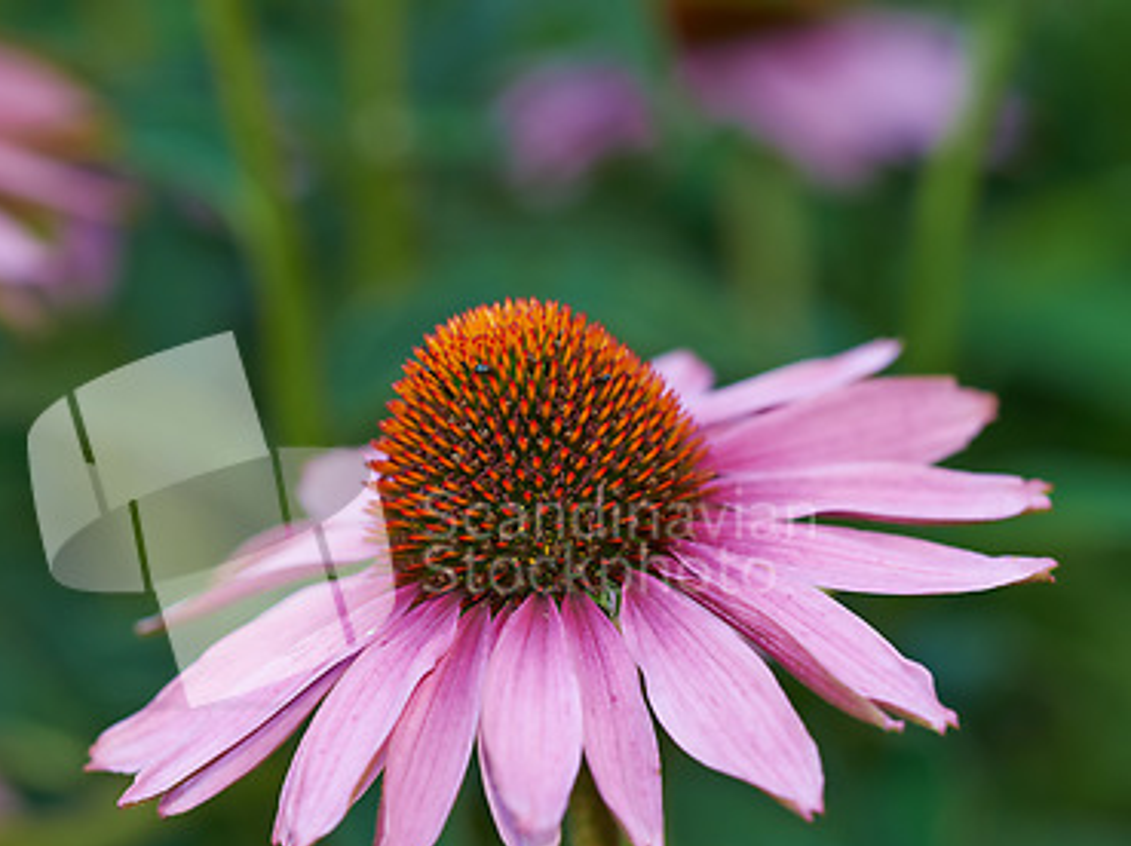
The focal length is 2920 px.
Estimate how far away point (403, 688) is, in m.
0.267
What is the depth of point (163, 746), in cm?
27.0
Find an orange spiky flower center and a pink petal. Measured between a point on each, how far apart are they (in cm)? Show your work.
Orange spiky flower center: pixel (531, 458), depth ≈ 30.0 cm
Pink petal: pixel (872, 559), depth ≈ 27.9 cm
Offset in the image plane ≈ 3.3 cm
Depth offset = 30.0 - 27.9 = 2.1 cm
Total distance = √(offset in the image plane² + depth offset²) = √(3.3² + 2.1²) = 3.9 cm
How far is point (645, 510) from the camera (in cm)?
29.6
